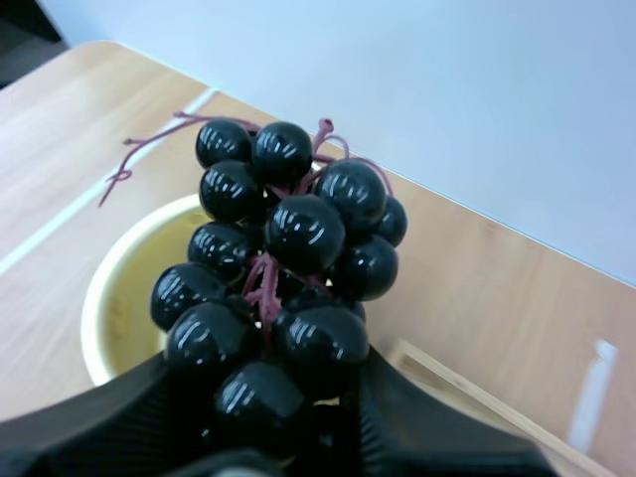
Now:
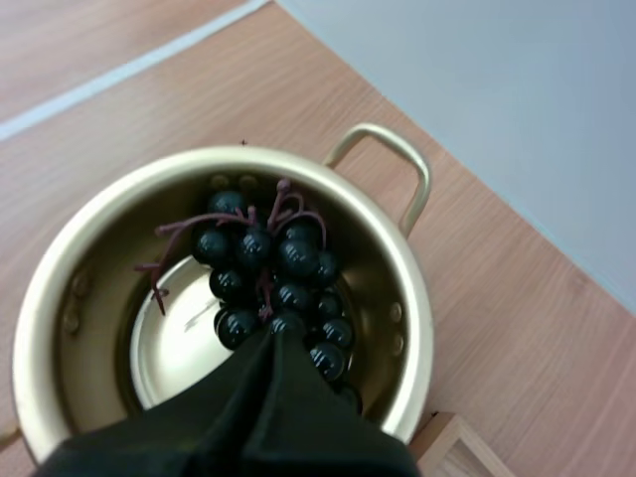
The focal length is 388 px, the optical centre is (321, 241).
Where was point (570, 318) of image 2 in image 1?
[488, 256]
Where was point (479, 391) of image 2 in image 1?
[425, 323]
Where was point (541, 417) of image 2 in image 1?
[477, 332]
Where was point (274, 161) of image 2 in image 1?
hidden
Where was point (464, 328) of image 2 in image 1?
[405, 282]
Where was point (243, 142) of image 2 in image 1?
hidden
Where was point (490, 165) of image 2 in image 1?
[405, 163]
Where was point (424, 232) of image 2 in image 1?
hidden
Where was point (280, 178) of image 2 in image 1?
moved
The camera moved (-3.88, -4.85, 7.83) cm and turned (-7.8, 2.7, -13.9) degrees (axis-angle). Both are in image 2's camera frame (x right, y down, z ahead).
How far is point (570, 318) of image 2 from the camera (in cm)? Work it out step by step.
Same point in image 1: (488, 256)
Lens distortion: small
Corrected for the turn = (488, 256) rotated by (7.8, -2.7, 13.9) degrees = (464, 241)
Parallax in x = 464 − 570 = -106 px
Pixels from centre = 464 − 321 = 143 px
Depth = (focal length × move right − pixels from centre × move ahead) / parallax = (388 × (-3.88) − 143 × 7.83) / (-106) = (-1505.44 − 1119.69) / (-106) = -2625.13 / (-106) = 24.8 cm
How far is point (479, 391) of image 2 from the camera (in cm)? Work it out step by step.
Same point in image 1: (425, 323)
Lens distortion: small
Corrected for the turn = (425, 323) rotated by (7.8, -2.7, 13.9) degrees = (388, 288)
Parallax in y = 288 − 391 = -103 px
Pixels from centre = 288 − 241 = 47 px
Depth = (focal length × move down − pixels from centre × move ahead) / parallax = (388 × (-4.85) − 47 × 7.83) / (-103) = (-1881.8 − 368.01) / (-103) = -2249.81 / (-103) = 21.8 cm
